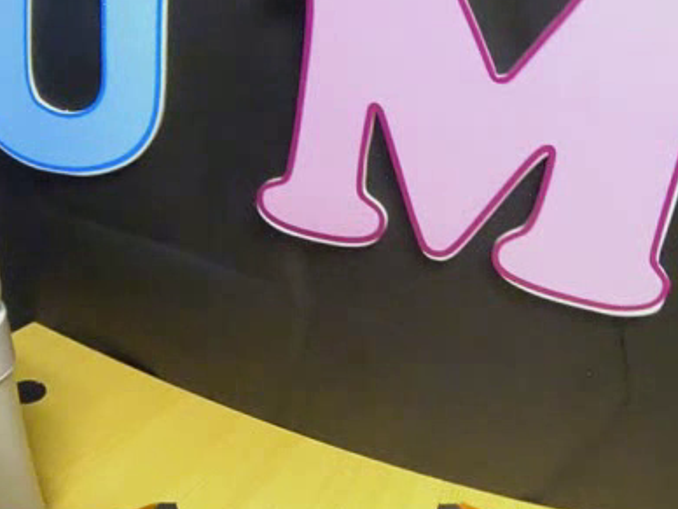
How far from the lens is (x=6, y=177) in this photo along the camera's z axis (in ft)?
1.980

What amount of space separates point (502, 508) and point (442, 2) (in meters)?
0.583

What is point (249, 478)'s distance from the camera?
575mm

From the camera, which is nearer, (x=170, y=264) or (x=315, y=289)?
(x=315, y=289)

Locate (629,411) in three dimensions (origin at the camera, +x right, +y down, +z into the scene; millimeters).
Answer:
(278, 163, 457)

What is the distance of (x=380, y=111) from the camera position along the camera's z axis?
1.366 feet

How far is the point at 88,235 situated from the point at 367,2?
1.395 feet

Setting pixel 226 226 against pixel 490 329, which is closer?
pixel 490 329

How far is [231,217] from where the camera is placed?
0.515 m

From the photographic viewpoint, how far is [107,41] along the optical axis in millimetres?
466

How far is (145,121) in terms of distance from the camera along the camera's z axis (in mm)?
494

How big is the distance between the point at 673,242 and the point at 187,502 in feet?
1.771

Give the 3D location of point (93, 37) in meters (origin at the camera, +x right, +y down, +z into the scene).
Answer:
(-0.234, -0.244, 0.469)

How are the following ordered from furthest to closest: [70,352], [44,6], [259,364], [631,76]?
[70,352]
[259,364]
[44,6]
[631,76]

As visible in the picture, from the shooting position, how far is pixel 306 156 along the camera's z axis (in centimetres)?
45.5

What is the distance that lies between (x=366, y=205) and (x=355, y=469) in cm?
36.5

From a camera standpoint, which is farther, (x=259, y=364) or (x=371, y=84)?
(x=259, y=364)

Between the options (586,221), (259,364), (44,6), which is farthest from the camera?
(259,364)

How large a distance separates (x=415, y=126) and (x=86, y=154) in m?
0.341

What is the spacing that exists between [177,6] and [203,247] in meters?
0.267

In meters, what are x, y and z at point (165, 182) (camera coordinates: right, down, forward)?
(-0.169, -0.081, 0.523)

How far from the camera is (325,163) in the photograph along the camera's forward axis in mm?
452

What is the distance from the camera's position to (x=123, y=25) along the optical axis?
45.5cm
